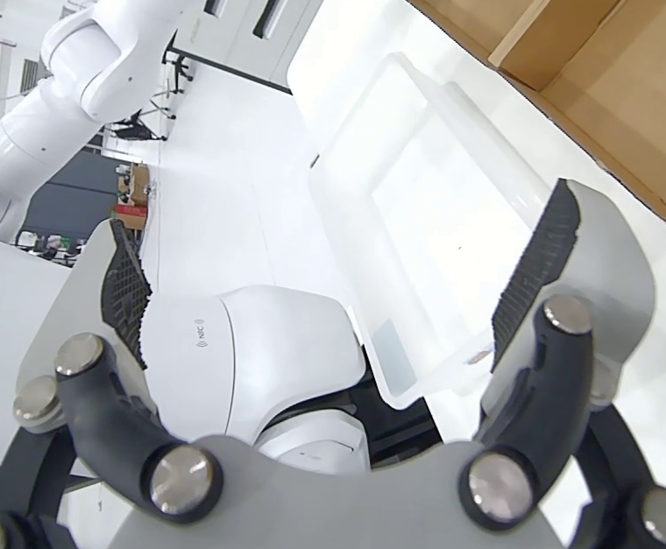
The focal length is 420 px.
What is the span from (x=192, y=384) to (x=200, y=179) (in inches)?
151.62

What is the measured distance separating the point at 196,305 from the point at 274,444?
0.193m

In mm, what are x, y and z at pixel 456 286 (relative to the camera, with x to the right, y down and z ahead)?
(123, 14, 445)

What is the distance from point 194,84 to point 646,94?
17.184 ft

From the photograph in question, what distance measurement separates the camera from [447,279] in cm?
45.5

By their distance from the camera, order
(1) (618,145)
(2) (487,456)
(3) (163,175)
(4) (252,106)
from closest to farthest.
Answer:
(2) (487,456) < (1) (618,145) < (4) (252,106) < (3) (163,175)

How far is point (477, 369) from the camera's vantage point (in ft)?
1.358

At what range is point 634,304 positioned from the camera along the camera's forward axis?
76mm

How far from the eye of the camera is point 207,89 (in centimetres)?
428.1

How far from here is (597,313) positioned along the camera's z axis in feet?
0.257

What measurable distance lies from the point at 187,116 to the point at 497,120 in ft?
16.234

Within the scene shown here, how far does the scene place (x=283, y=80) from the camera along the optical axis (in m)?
1.083

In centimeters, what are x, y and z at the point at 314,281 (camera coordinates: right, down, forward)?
(-12.9, 3.7, 224.5)

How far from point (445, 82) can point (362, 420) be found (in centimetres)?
46.3

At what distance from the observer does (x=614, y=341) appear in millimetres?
79

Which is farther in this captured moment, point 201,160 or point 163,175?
point 163,175

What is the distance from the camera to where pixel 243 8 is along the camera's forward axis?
88.9 cm

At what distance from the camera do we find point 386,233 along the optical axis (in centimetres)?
54.6

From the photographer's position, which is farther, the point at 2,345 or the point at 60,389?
the point at 2,345

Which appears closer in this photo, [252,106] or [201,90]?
[252,106]

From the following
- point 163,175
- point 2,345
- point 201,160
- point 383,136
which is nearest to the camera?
point 2,345

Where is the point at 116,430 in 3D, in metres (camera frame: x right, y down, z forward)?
(-0.034, 0.024, 0.070)

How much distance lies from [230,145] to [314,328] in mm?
3336
